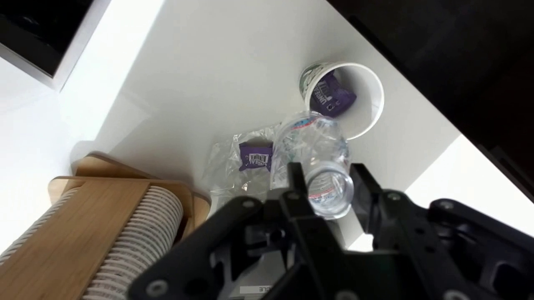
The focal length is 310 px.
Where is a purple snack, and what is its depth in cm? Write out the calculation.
Location: (256, 154)
Edges: (255, 167), (256, 144)
Span in pixels = √((256 - 255)² + (167 - 144)²) = 23 px
Physical span ≈ 3.8 cm
Depth = focal length · physical span / span in pixels = 310 · 3.8 / 23 = 51.2 cm
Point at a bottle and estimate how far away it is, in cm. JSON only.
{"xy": [319, 141], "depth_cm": 19.2}
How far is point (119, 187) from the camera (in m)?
0.460
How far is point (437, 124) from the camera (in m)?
0.489
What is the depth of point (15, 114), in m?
0.461
